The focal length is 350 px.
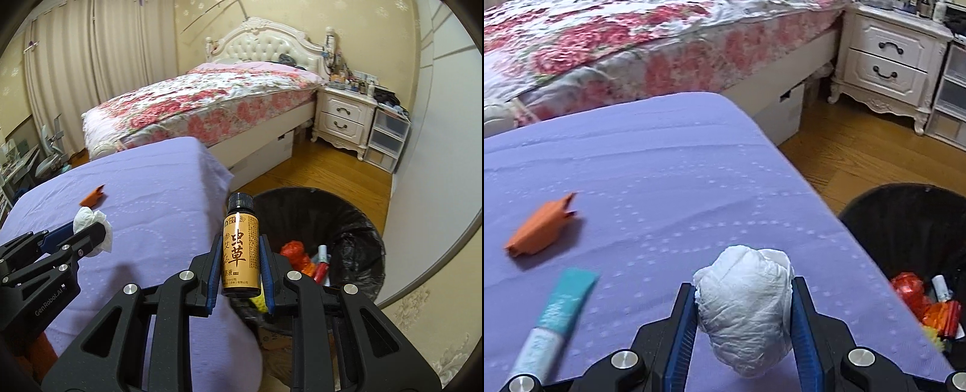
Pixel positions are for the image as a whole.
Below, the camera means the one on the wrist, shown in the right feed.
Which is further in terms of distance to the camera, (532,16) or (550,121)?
(532,16)

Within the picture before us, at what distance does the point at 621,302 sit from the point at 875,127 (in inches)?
65.88

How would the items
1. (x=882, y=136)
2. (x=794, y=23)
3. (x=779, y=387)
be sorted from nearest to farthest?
(x=779, y=387) < (x=794, y=23) < (x=882, y=136)

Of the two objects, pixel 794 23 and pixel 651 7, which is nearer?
pixel 651 7

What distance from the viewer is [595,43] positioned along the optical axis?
1.877 ft

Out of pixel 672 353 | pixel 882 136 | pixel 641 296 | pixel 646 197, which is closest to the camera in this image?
pixel 672 353

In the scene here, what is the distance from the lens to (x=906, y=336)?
160 mm

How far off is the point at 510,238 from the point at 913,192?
1.353ft

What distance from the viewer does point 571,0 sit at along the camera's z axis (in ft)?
3.450

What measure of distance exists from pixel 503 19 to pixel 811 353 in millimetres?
1310

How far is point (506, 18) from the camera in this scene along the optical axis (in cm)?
90.9

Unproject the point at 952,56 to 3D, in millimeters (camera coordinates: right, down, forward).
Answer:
(1067, -673, 1301)

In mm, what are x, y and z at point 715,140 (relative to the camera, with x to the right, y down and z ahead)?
(-8, -48, 302)

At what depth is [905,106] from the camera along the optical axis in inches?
60.48

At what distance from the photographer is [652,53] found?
2.106 feet

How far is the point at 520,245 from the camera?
195 mm

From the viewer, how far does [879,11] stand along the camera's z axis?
137.6 centimetres

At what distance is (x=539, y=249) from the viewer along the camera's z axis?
205 millimetres

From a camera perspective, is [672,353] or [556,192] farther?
[556,192]

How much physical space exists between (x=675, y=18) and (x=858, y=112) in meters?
1.281

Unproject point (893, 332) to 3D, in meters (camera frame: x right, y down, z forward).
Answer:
(0.090, 0.073, 0.162)

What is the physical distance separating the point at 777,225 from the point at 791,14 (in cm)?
104.6

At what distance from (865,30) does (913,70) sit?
11.64 inches
